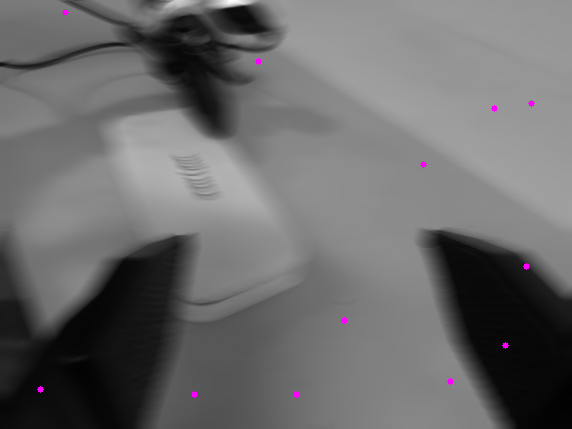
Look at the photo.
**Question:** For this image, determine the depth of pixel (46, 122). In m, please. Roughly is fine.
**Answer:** approx. 0.32 m

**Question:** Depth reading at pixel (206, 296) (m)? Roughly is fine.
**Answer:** approx. 0.18 m

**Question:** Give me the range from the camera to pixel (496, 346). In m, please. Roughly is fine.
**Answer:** approx. 0.07 m

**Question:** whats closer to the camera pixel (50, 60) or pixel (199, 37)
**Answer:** pixel (199, 37)

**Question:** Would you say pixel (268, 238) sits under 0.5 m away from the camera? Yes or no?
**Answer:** yes

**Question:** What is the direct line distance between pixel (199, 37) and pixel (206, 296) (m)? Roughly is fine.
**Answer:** approx. 0.21 m

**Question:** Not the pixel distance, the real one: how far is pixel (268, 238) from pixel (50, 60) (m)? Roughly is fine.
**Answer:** approx. 0.34 m

